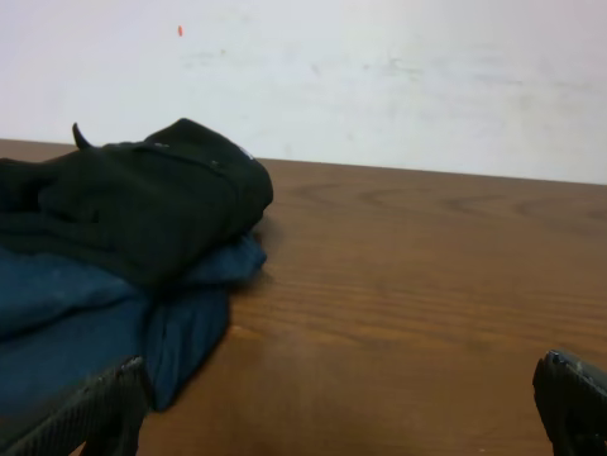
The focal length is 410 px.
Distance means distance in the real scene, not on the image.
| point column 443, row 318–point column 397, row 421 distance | 4.3 inches |
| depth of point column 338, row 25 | 20.4 inches |
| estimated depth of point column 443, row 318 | 13.5 inches |
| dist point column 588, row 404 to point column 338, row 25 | 21.0 inches |
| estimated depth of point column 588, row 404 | 2.8 inches |
